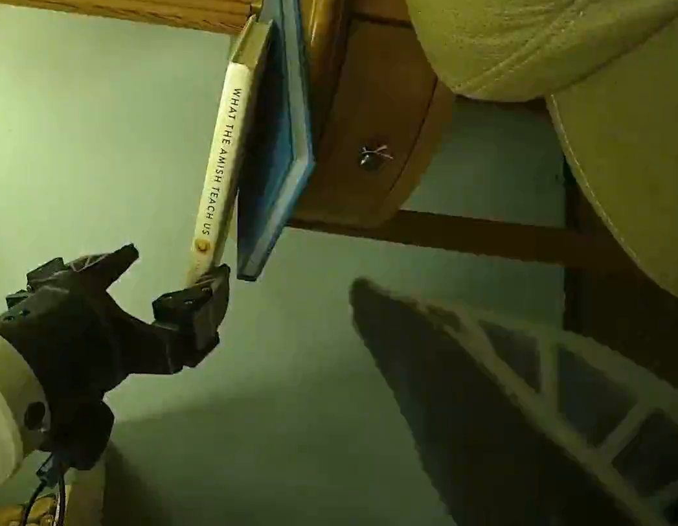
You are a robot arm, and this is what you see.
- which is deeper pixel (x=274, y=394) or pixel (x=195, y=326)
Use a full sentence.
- Comparing pixel (x=274, y=394) with pixel (x=195, y=326), the object at greater depth is pixel (x=274, y=394).
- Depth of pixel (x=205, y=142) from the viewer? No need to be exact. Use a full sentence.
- From the viewpoint of this photo, pixel (x=205, y=142) is 972 mm away.
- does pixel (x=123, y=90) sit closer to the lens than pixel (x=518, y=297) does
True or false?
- True
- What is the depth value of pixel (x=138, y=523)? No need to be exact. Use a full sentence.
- Looking through the camera, pixel (x=138, y=523) is about 926 mm away.
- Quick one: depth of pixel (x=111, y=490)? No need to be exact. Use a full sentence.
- Seen from the camera, pixel (x=111, y=490) lies at a depth of 915 mm.
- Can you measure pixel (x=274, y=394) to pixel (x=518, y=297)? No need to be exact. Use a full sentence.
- In the real scene, pixel (x=274, y=394) and pixel (x=518, y=297) are separated by 437 mm, point to point.
